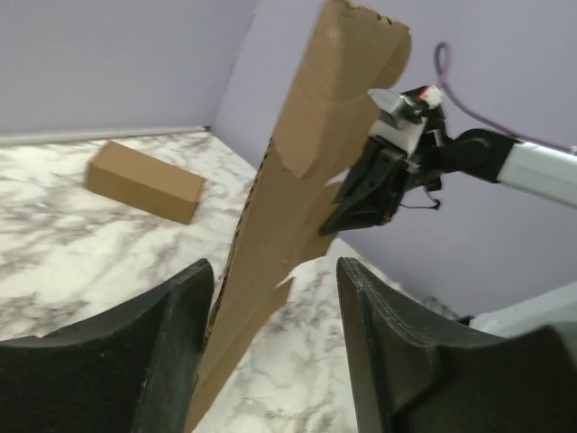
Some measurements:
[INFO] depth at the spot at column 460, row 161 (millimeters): 426
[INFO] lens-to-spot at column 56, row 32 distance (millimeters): 552
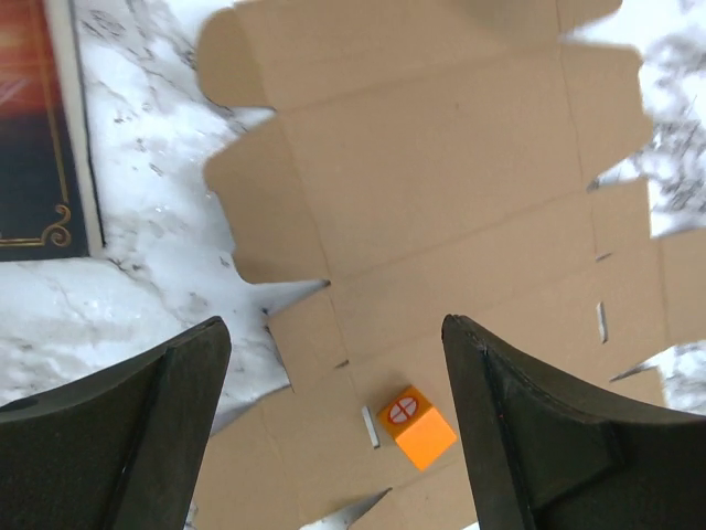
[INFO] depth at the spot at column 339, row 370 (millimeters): 247
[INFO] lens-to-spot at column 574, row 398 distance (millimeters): 77
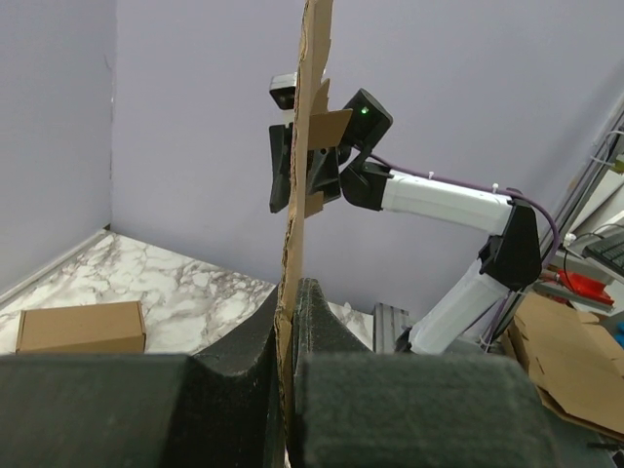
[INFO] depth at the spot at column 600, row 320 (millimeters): 1248
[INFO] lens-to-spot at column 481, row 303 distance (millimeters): 602
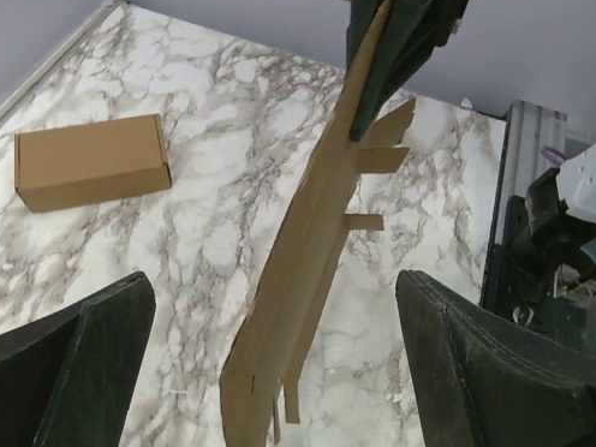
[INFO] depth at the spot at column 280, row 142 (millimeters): 706
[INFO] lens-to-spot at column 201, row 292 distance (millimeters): 569
